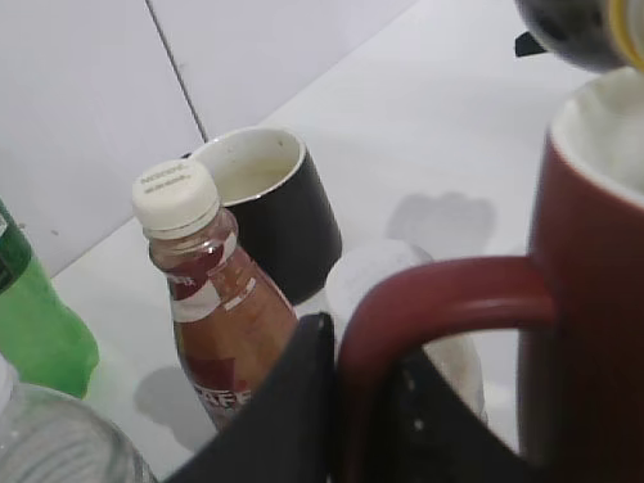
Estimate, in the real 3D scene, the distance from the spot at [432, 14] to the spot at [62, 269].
44.1 cm.
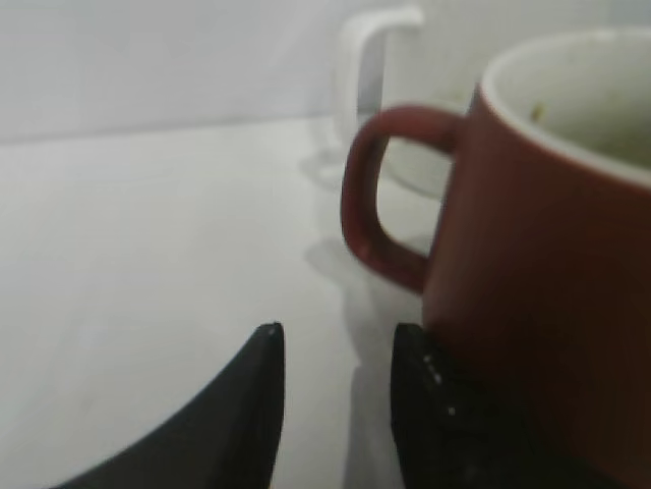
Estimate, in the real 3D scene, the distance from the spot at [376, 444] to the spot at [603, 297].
7.2 cm.
